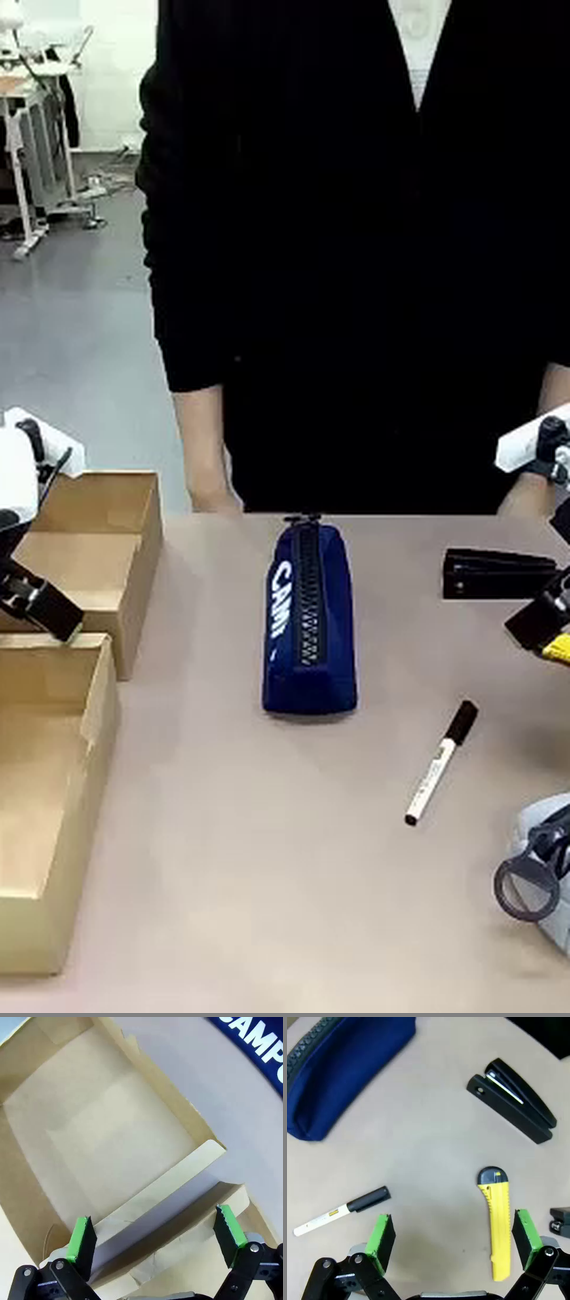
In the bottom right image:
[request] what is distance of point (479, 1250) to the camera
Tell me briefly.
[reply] The depth is 24.0cm.
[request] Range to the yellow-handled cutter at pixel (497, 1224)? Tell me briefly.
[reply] The camera is 23.5cm from the yellow-handled cutter at pixel (497, 1224).
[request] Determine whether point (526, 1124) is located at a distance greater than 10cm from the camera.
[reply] Yep
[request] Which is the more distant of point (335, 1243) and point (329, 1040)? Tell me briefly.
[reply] It would be point (335, 1243).
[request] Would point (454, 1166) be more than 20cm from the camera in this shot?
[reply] Yep
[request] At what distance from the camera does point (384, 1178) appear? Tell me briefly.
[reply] 24.4cm.
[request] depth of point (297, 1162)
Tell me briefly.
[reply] About 23.8cm from the camera.
